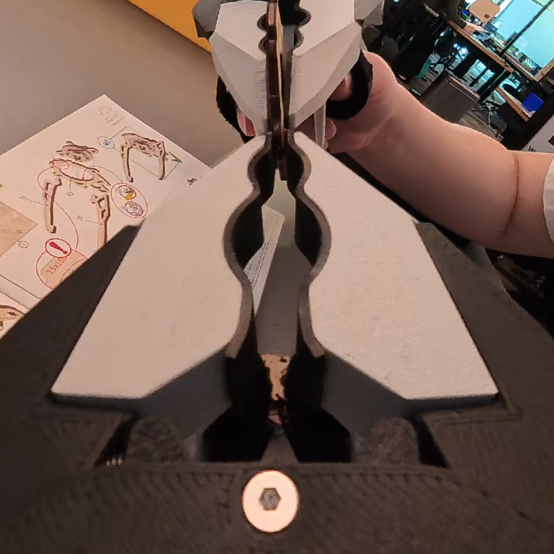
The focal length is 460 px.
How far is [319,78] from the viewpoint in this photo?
0.148 metres

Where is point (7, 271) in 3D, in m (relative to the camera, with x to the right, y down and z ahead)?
(-0.101, -0.005, 0.179)

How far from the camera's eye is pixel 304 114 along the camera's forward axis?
0.472ft

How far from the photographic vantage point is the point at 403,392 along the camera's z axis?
0.227 feet

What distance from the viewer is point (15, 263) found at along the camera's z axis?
182mm

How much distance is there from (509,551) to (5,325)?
0.152 m

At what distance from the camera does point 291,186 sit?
0.125 m

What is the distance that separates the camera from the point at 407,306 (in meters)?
0.080

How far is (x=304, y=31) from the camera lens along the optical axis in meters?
0.162

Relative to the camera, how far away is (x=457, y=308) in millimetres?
79

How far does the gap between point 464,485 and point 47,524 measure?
4.5 cm

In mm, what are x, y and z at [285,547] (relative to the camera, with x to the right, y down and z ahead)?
(1, 26, 54)

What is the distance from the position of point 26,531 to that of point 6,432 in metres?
0.016

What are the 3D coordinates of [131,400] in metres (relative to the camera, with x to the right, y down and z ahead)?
(-0.020, 0.016, 0.070)

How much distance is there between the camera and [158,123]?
0.973 feet
